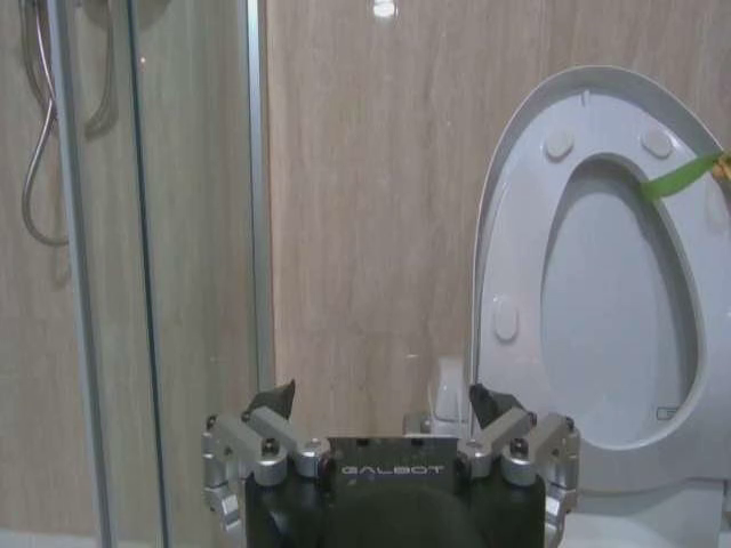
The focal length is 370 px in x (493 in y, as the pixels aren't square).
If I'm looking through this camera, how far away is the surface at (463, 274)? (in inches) 33.0
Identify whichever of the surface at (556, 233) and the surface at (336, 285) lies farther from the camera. surface at (336, 285)
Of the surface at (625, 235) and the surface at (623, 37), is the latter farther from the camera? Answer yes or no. yes
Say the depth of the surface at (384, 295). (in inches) 33.9
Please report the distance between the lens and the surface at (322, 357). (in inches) 35.1
